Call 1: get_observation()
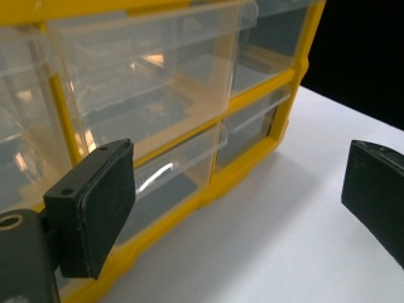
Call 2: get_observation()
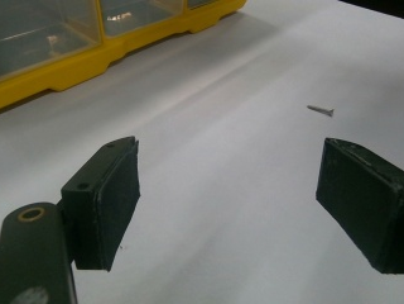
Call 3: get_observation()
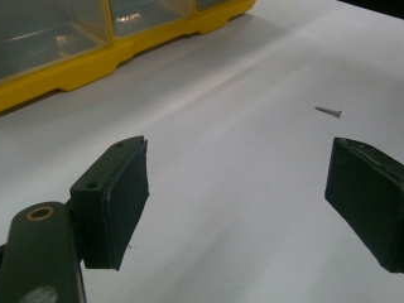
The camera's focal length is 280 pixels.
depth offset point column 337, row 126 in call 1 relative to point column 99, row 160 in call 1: 345 millimeters
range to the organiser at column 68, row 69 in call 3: 241 millimeters
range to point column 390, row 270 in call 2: 74 millimeters
